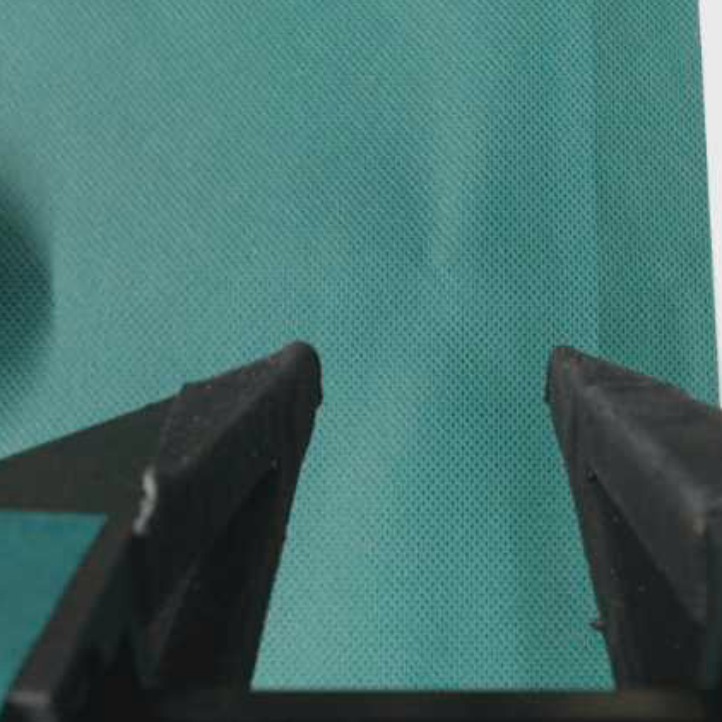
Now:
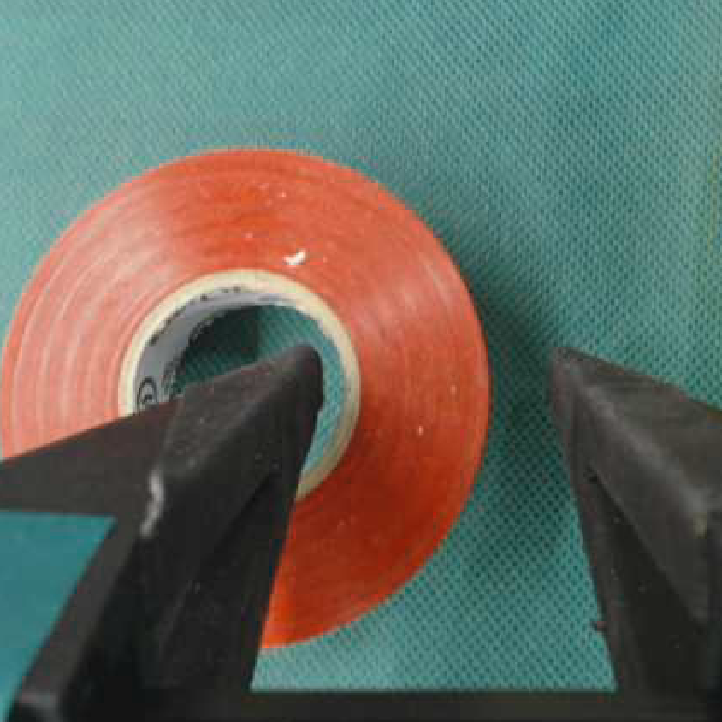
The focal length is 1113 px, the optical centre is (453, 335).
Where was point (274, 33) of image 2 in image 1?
out of view
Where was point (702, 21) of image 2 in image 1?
out of view
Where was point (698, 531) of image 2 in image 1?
on the gripper
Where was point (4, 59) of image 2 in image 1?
out of view
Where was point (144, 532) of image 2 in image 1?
on the gripper
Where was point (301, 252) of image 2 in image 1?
out of view
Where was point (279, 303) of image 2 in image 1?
out of view
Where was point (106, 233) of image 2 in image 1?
out of view
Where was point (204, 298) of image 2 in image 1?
out of view
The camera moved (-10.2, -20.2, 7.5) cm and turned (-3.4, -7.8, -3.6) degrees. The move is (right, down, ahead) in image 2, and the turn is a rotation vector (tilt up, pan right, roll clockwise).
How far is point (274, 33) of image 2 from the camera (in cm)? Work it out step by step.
Same point in image 1: out of view, so can't triangulate
Estimated depth ≈ 19.1 cm
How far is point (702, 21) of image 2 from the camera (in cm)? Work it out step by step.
Same point in image 1: out of view, so can't triangulate
Estimated depth ≈ 18.6 cm
